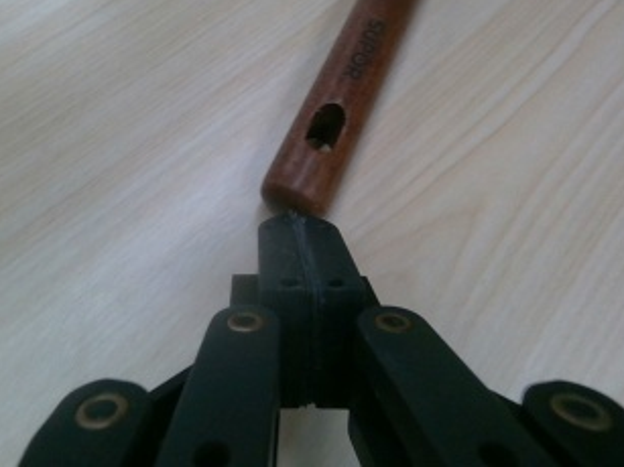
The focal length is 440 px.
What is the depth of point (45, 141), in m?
0.120
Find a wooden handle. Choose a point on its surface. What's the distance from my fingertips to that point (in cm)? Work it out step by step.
Where the fingertips would meet: pixel (289, 252), depth ~ 11.4 cm
Wooden handle: pixel (309, 163), depth ~ 11.5 cm
Ahead = object depth - fingertip depth = 11.5 - 11.4 = 0.1 cm
Right of the fingertips ~ 0.5 cm
Down from the fingertips ~ -2.3 cm
Total distance = sqrt(ahead**2 + right**2 + down**2) = sqrt(0.1**2 + 0.5**2 + (-2.3)**2) = 2.4 cm
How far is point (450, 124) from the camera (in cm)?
13.3
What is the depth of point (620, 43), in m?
0.149
